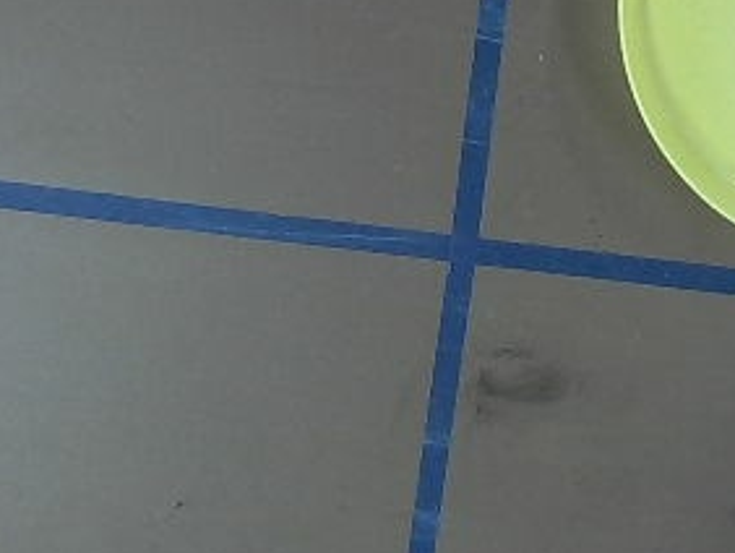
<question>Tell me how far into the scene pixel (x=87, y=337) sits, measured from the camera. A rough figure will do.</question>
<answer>The distance between the lens and pixel (x=87, y=337) is 458 mm.</answer>
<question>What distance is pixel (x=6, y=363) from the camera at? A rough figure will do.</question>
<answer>From the viewpoint of this photo, pixel (x=6, y=363) is 462 mm away.</answer>
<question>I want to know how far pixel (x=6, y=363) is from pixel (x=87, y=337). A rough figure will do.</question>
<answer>The Euclidean distance from pixel (x=6, y=363) to pixel (x=87, y=337) measures 32 mm.</answer>
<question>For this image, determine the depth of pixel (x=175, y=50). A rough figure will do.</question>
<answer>The picture puts pixel (x=175, y=50) at a depth of 433 mm.</answer>
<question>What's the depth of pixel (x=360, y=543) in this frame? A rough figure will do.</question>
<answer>In this image, the depth of pixel (x=360, y=543) is roughly 472 mm.</answer>
